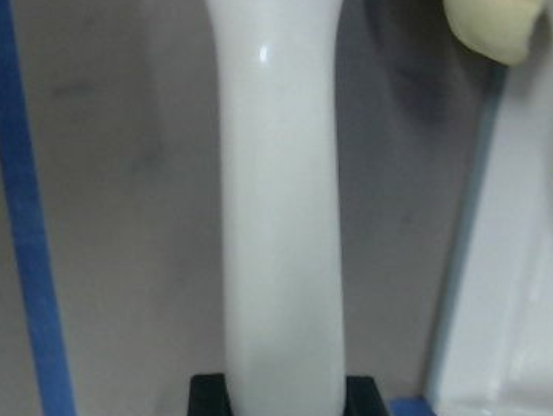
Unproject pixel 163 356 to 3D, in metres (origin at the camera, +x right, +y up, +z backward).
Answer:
(-0.039, -0.051, -0.248)

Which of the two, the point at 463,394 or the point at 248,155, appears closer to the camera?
the point at 248,155

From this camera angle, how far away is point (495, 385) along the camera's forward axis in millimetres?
289

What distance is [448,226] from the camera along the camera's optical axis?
10.93 inches

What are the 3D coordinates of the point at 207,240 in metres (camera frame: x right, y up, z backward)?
(-0.024, -0.011, -0.249)

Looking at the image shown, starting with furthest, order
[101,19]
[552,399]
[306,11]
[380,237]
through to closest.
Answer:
[552,399], [380,237], [101,19], [306,11]

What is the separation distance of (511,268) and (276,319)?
18.1 centimetres

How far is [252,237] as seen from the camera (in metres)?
0.133

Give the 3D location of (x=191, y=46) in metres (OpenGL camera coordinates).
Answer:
(-0.028, 0.053, -0.243)

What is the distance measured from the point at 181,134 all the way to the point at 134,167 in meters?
0.019

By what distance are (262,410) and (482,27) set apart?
6.72 inches

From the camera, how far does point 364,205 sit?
0.873 ft

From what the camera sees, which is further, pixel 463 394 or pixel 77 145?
pixel 463 394

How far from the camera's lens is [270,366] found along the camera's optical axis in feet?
0.426

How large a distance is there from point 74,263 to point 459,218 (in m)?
0.141

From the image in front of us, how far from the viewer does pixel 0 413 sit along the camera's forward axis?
23.2cm

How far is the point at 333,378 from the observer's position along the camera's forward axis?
0.132 meters

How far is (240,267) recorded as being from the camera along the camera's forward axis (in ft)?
0.441

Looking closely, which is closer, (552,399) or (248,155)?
(248,155)

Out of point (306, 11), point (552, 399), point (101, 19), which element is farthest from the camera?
point (552, 399)

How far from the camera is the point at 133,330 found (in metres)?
0.244

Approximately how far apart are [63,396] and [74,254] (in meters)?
0.048

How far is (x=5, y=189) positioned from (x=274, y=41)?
129mm
